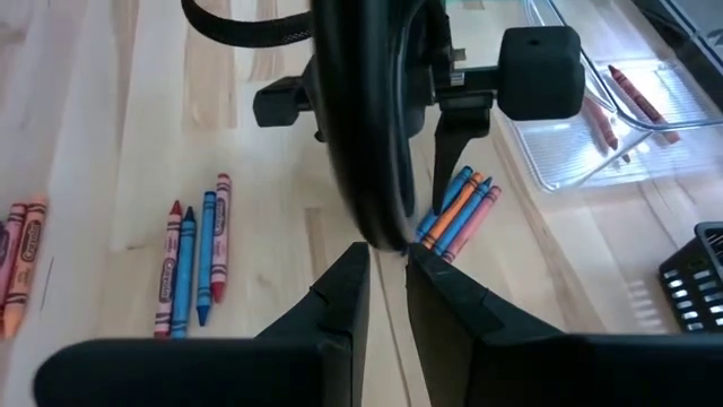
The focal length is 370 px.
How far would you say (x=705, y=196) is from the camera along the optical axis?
0.992ft

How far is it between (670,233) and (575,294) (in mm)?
104

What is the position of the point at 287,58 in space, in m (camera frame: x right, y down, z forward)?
(-0.066, -0.132, 0.337)

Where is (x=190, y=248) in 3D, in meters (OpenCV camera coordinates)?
(-0.112, 0.030, 0.243)

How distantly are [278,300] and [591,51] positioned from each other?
1.279 ft

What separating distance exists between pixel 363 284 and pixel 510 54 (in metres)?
0.153

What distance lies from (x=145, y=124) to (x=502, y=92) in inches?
10.43

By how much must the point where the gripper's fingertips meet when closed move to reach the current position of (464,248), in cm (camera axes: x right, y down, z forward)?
(6.5, 1.4, 15.5)

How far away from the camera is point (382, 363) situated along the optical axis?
0.737 ft

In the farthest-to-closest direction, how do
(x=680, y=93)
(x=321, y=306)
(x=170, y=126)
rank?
(x=680, y=93) > (x=170, y=126) > (x=321, y=306)

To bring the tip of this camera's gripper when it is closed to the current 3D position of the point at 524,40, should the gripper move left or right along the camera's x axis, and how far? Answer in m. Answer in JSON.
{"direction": "right", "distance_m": 0.073}

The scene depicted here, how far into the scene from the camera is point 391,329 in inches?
9.23

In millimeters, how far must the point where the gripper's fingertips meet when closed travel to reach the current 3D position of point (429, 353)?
30

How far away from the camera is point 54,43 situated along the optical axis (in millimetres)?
323

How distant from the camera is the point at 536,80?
17.4cm

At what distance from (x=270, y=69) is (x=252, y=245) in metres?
0.167

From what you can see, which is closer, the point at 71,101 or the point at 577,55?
the point at 577,55

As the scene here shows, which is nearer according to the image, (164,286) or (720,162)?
(164,286)

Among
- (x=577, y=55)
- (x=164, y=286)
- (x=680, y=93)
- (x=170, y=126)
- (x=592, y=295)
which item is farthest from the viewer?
(x=680, y=93)

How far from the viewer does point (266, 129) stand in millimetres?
298

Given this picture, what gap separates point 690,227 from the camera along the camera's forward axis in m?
0.287

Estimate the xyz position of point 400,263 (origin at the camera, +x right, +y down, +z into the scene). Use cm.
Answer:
(2.9, 4.2, 25.5)

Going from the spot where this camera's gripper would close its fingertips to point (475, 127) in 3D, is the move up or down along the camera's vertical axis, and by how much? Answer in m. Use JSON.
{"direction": "up", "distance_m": 0.060}

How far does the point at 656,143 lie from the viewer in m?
0.325

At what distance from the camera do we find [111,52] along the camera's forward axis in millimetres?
323

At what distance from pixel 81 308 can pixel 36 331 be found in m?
0.025

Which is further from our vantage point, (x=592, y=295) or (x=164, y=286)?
(x=592, y=295)
